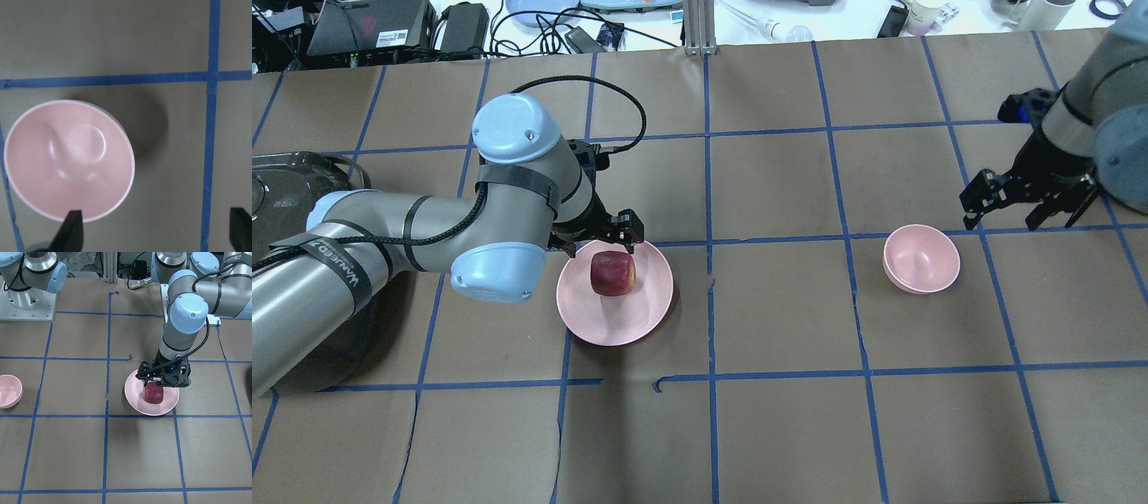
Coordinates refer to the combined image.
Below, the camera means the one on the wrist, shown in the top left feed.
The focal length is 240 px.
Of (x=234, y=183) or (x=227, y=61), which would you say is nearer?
(x=227, y=61)

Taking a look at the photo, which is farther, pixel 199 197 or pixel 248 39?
pixel 199 197

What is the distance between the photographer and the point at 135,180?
281 millimetres

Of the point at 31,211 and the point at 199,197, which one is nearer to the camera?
the point at 199,197

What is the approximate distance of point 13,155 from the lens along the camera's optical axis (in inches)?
9.16

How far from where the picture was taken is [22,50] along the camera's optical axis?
9.84 inches

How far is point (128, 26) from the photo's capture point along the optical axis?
23.5cm

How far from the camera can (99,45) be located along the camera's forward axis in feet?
0.796

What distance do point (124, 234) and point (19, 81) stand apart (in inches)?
8.52

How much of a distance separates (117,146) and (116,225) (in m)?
0.113

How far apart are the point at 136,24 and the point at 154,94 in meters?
0.070

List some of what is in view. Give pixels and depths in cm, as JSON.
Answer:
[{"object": "bowl", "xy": [70, 157], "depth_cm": 27.4}]

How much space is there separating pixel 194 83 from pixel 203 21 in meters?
0.059

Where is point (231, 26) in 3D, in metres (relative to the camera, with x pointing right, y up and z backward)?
(0.100, 0.095, -0.227)

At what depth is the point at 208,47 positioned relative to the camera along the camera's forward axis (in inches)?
9.20

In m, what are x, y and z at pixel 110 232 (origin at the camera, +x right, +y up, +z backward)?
(-0.019, -0.132, -0.303)

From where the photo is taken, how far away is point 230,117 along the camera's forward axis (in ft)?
0.823

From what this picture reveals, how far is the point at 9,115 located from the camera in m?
0.271
